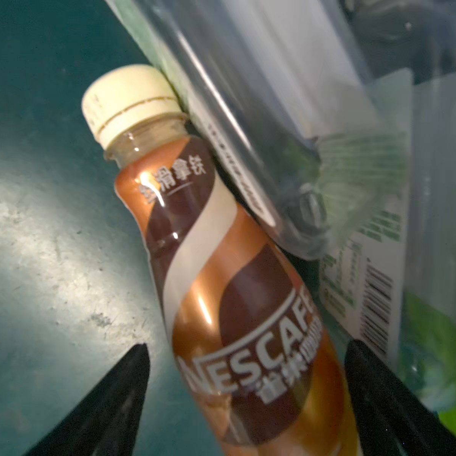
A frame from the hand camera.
<question>A horizontal line sweeps up the photo from the bottom edge. Which of the bottle at pixel (260, 368) or the white cap at pixel (130, 95) does it touch first?</question>
<answer>the bottle</answer>
<question>Listing them left to right as the camera sees them, which should I name first, the bottle at pixel (260, 368) or the white cap at pixel (130, 95)?</question>
<answer>the white cap</answer>
<question>If the robot pushed the white cap at pixel (130, 95) sideways toward the bottle at pixel (260, 368), would it push to the right or left, as seen by the camera?</question>
<answer>right</answer>
